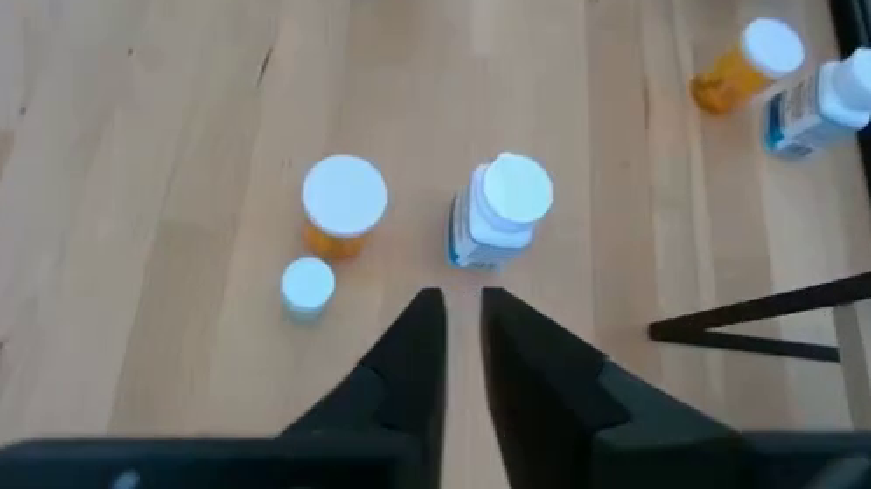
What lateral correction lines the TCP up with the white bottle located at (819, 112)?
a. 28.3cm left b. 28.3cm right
b
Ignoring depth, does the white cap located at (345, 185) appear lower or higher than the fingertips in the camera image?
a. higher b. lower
a
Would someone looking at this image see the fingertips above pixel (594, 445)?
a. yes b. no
a
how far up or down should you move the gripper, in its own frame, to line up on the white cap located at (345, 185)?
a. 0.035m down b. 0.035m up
a
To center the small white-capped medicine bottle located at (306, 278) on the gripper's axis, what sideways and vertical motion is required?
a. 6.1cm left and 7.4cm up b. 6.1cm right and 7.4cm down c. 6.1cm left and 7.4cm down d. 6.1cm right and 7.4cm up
c
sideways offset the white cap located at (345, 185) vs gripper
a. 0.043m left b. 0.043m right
a
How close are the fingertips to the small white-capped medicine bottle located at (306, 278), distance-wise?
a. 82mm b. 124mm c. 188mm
c
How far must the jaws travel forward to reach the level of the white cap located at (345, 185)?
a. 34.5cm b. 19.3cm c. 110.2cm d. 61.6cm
b
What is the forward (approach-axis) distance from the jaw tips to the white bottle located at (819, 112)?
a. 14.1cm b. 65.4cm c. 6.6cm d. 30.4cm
d
